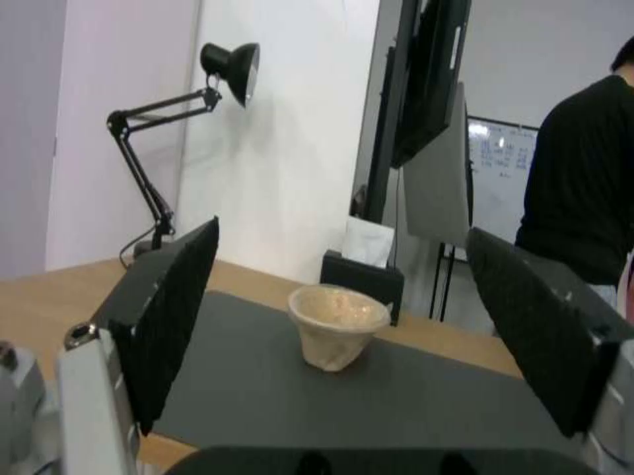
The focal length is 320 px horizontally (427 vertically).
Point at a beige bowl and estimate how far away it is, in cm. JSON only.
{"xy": [342, 328], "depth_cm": 42.6}
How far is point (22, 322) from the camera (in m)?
0.414
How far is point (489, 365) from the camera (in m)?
0.657
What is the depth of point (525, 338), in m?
0.094
